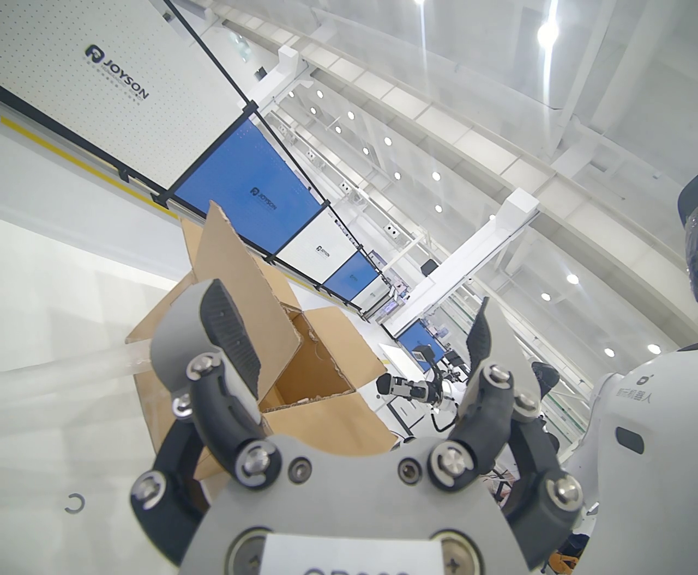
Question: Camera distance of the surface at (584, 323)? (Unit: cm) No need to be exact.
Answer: I'd say 574 centimetres.

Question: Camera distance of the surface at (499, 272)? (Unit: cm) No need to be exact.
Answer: I'd say 682 centimetres.

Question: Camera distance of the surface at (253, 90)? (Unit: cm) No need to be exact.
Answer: I'd say 642 centimetres.

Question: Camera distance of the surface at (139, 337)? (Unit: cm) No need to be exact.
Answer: I'd say 39 centimetres.

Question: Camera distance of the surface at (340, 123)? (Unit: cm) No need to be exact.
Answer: I'd say 751 centimetres.

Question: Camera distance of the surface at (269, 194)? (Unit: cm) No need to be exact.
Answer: I'd say 289 centimetres.

